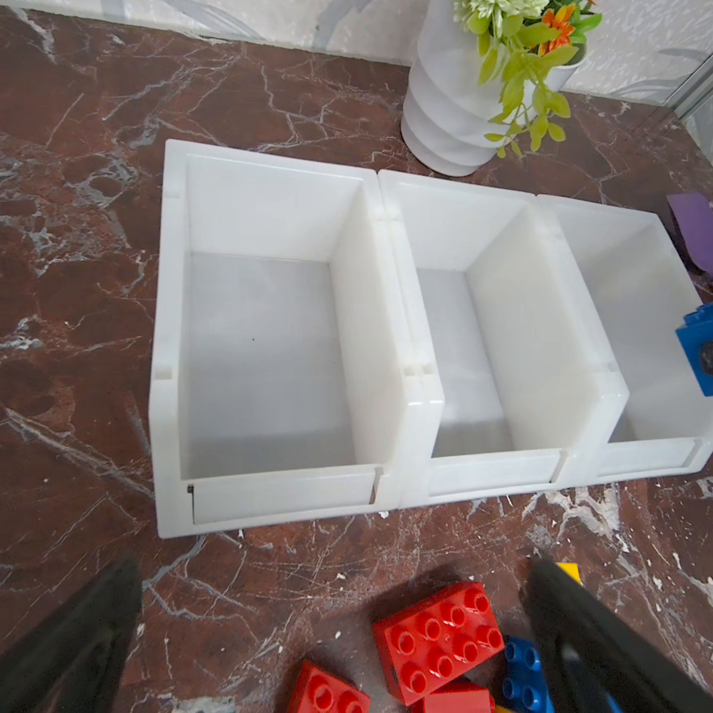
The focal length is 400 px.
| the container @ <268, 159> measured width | 18.4 cm |
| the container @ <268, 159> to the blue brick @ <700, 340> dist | 25.8 cm |
